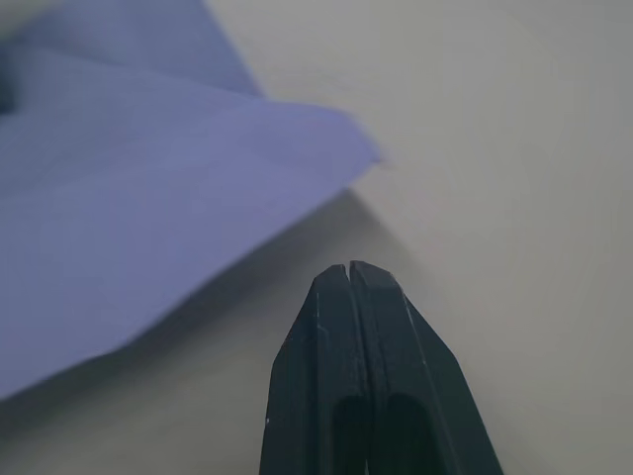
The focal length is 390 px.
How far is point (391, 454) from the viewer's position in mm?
61

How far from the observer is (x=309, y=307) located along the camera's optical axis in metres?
0.07

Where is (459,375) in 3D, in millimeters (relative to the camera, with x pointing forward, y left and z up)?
(62, -23, -22)

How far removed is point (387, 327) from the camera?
67mm

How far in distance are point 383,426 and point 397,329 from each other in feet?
0.05

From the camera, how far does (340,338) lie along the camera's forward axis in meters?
0.07

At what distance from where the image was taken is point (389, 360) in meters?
0.06

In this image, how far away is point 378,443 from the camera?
0.199 ft

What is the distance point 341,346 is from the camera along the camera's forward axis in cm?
6.4

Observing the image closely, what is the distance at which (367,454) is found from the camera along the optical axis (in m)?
0.06

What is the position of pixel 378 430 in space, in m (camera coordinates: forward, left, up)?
(0.060, -0.010, -0.030)

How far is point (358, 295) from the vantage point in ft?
0.24

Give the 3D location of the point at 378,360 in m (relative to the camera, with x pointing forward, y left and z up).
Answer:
(0.062, -0.010, -0.020)
